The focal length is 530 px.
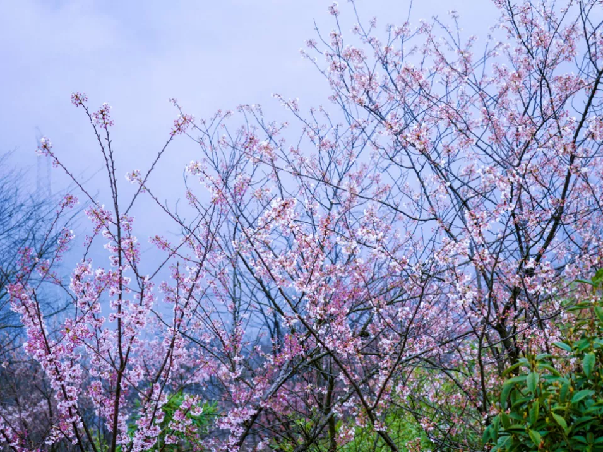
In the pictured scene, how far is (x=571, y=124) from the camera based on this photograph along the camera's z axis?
393 centimetres

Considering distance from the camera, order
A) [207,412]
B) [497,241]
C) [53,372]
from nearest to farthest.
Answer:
[53,372], [497,241], [207,412]

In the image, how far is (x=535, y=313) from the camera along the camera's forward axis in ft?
11.0

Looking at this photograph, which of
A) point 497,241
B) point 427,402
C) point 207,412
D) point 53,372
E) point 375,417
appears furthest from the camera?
point 207,412

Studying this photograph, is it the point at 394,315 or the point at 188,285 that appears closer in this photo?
the point at 188,285

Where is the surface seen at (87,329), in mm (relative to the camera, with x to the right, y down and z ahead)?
(-1062, 516, 2633)

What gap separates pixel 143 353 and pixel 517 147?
6.62 m

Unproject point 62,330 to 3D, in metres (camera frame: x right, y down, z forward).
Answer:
(-1.19, 0.52, 2.64)

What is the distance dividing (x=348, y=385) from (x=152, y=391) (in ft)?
6.56

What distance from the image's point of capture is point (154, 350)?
29.0ft

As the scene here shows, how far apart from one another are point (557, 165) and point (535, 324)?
4.58 ft

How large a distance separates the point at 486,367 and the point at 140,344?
3995 mm

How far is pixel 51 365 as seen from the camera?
2469 millimetres

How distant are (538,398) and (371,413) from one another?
141cm

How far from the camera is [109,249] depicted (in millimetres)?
2667

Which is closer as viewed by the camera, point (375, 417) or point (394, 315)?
point (375, 417)

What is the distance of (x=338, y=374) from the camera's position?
4132 mm

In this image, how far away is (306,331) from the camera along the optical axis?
4324 millimetres

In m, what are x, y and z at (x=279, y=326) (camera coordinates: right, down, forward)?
(-0.21, 0.97, 5.07)

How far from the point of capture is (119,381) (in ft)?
7.97

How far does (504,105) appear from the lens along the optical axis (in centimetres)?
488

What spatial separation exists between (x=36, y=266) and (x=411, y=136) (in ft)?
7.62

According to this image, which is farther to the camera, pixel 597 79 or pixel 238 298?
pixel 238 298
